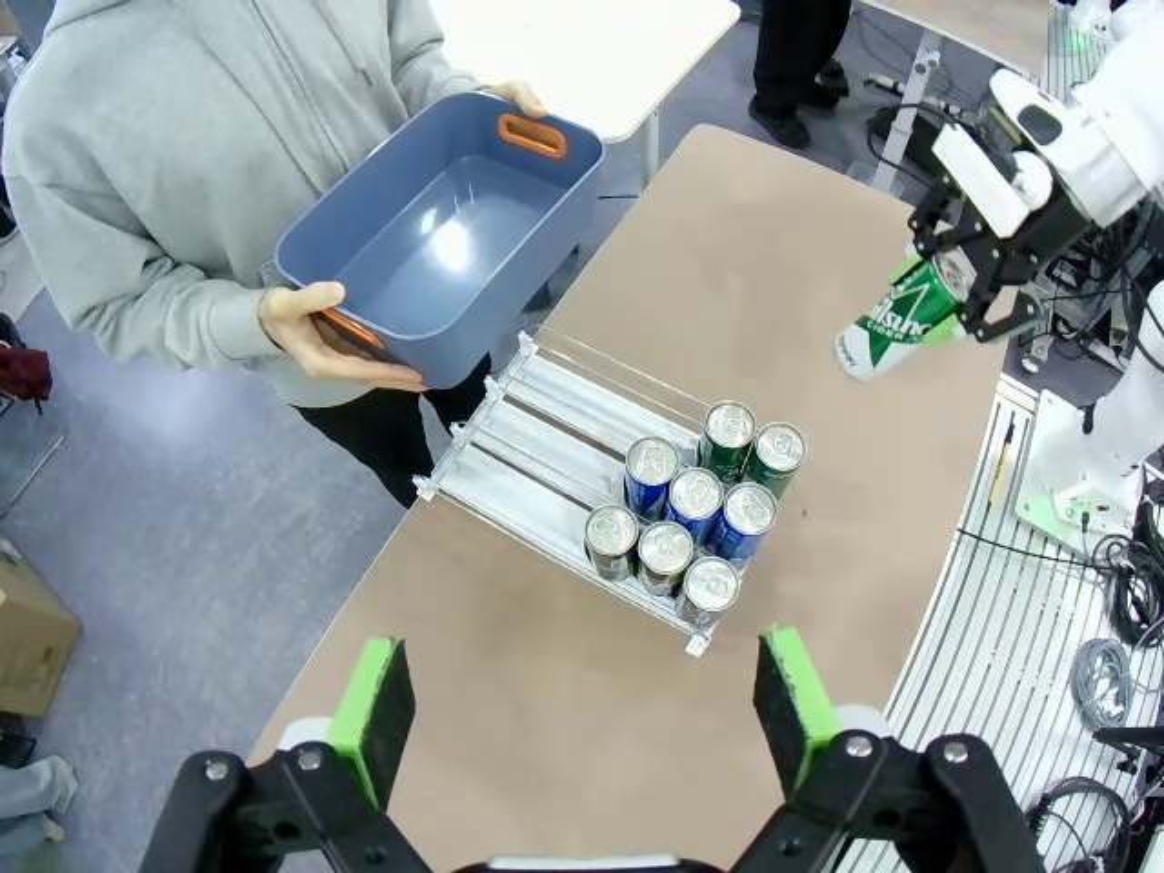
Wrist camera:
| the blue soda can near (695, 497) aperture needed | 2.0in |
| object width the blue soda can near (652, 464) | 1.7in |
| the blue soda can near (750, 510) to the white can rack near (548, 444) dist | 11.0in |
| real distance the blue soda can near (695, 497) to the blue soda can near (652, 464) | 2.1in |
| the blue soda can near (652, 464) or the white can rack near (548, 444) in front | the blue soda can |
